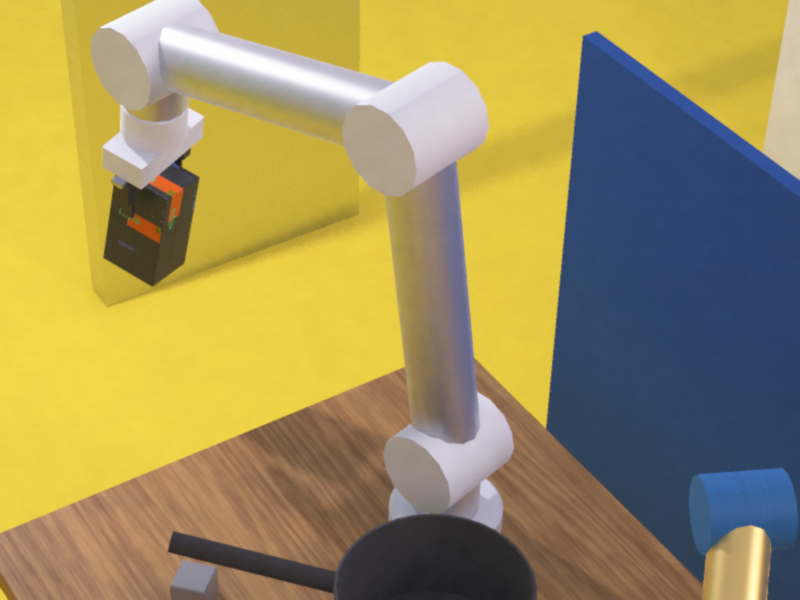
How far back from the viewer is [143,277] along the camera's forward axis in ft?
7.143

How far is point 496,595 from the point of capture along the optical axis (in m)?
1.928

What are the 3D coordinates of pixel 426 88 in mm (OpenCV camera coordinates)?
(25, -197, 1729)

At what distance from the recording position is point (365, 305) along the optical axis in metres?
3.640

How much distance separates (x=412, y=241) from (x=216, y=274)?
1.955m

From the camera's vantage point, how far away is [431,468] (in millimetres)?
1917

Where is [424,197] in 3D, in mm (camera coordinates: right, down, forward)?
(23, -97, 1759)

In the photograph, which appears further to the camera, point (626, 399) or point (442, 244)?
point (626, 399)

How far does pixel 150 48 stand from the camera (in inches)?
75.84

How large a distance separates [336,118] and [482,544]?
46.6 cm

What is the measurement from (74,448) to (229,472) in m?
1.274

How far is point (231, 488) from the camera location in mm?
2083

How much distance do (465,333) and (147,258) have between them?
47.3 cm

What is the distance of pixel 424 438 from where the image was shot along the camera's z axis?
1.919m

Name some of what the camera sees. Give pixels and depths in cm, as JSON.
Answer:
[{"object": "box", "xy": [154, 226], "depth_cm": 212.7}]

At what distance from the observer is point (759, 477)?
1.442 metres

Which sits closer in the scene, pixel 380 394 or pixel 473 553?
pixel 473 553

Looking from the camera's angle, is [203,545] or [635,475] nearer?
[203,545]
